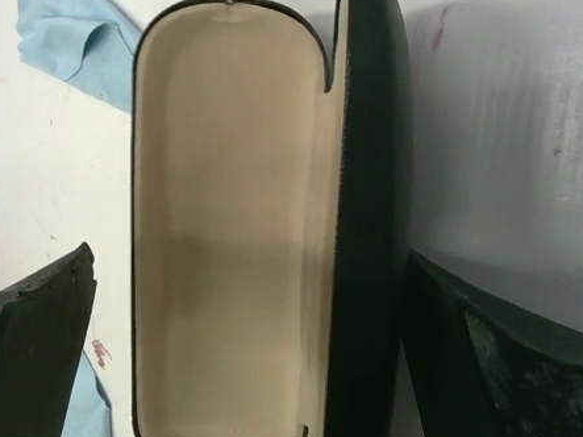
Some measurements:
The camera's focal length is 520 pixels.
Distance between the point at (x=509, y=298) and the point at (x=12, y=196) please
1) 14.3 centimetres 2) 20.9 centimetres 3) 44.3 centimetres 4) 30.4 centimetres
4) 30.4 centimetres
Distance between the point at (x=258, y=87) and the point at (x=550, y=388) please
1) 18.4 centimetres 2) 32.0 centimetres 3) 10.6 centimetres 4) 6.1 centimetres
3) 10.6 centimetres
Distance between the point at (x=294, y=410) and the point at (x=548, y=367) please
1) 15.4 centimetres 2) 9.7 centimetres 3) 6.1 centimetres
2) 9.7 centimetres
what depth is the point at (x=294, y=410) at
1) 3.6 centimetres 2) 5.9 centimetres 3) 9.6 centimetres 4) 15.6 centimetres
4) 15.6 centimetres
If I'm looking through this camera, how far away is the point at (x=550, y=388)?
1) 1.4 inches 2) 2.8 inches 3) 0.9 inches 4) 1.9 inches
2) 2.8 inches
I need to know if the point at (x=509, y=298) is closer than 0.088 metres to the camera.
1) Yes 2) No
2) No
